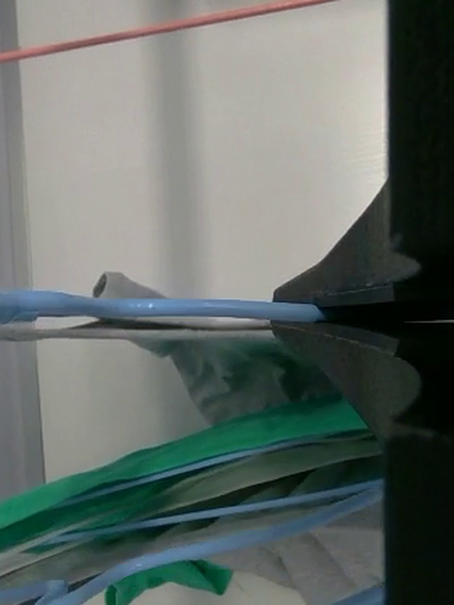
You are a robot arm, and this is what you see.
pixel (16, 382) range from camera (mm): 629
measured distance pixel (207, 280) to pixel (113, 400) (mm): 162
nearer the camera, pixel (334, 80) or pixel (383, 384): pixel (383, 384)
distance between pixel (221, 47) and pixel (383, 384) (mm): 571
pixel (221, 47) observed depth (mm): 580
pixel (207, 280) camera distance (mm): 573
